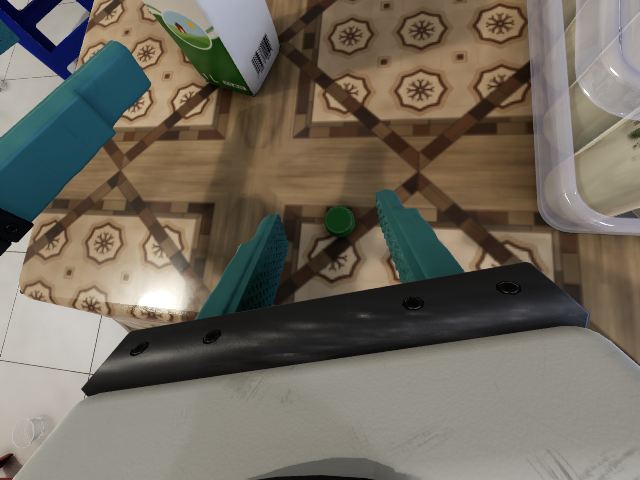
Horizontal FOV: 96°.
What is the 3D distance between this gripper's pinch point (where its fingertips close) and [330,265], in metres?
0.08

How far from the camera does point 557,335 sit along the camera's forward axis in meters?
0.05

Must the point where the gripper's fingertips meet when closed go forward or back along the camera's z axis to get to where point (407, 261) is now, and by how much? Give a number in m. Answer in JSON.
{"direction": "back", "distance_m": 0.083}

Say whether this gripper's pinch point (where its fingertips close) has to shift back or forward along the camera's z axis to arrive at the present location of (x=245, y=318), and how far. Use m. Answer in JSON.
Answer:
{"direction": "back", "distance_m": 0.108}

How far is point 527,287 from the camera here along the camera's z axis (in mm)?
63

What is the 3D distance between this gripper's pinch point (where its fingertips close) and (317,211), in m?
0.09

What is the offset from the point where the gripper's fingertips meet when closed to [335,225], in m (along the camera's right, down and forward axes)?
(0.007, 0.000, 0.067)

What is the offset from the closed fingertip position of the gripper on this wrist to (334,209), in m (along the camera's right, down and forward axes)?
(0.006, -0.014, 0.070)

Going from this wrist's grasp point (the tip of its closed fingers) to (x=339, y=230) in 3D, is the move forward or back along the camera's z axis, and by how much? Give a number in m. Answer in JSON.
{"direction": "forward", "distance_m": 0.065}

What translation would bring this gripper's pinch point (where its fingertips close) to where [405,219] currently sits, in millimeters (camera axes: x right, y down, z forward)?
(32, 3, -54)

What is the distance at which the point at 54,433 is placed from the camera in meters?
0.06

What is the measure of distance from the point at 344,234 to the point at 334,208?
2.5cm

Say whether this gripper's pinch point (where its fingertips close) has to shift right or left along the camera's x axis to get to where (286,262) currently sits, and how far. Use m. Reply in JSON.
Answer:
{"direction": "left", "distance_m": 0.037}

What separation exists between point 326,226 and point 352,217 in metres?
0.02

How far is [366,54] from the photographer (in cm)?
29.2

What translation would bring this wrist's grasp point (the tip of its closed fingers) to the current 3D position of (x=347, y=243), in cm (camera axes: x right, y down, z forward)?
(1.8, 1.6, 7.3)

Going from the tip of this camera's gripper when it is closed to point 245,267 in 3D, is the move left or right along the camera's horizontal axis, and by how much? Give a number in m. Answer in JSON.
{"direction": "left", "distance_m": 0.039}

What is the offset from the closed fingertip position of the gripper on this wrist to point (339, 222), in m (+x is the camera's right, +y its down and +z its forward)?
(0.011, -0.002, 0.067)

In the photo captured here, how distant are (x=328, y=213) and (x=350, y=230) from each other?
24 millimetres

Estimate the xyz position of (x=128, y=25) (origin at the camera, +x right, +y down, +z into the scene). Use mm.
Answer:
(-238, -267, 360)
